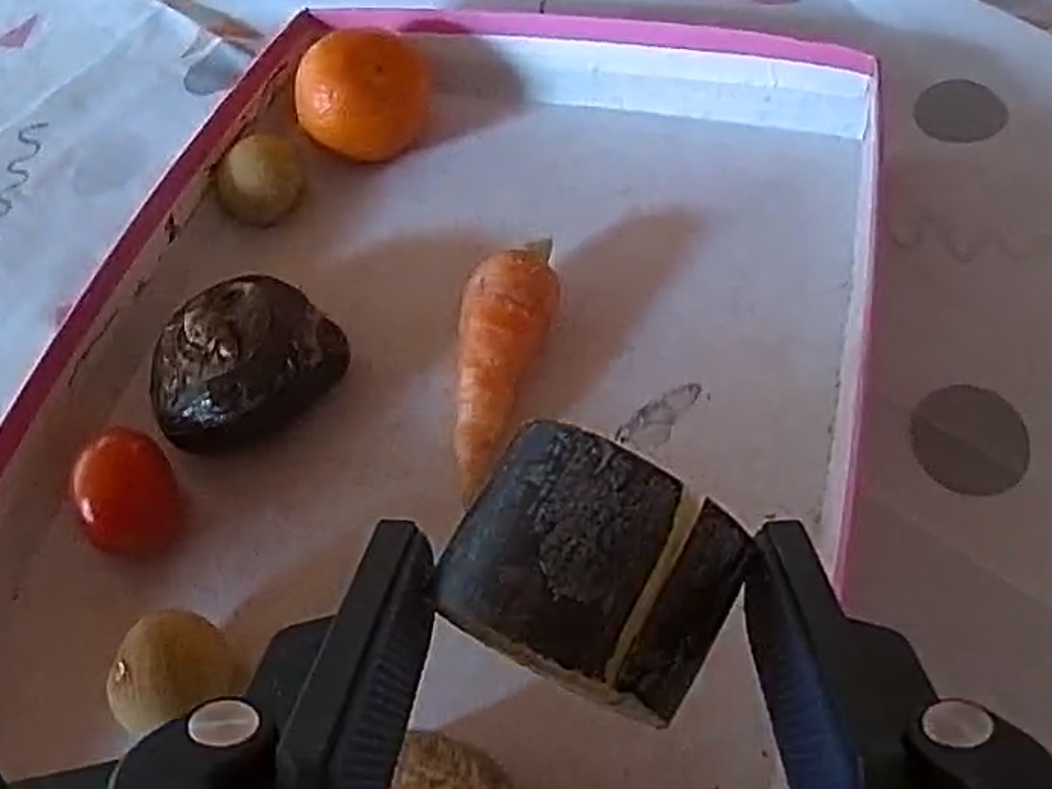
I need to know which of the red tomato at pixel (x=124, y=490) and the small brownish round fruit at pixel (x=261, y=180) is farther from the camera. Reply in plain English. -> Of the red tomato at pixel (x=124, y=490) and the small brownish round fruit at pixel (x=261, y=180), the more distant from the viewpoint is the small brownish round fruit.
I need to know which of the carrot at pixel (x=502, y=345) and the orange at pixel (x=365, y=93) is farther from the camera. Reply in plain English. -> Of the carrot at pixel (x=502, y=345) and the orange at pixel (x=365, y=93), the more distant from the viewpoint is the orange.
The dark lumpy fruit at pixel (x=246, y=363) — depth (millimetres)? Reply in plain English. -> The estimated depth of the dark lumpy fruit at pixel (x=246, y=363) from the camera is 201 millimetres.
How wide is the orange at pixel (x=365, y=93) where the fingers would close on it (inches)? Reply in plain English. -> The orange at pixel (x=365, y=93) is approximately 1.6 inches in width.
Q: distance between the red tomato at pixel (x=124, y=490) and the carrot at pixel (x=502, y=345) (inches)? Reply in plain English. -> Measured point to point, the red tomato at pixel (x=124, y=490) and the carrot at pixel (x=502, y=345) are 3.6 inches apart.
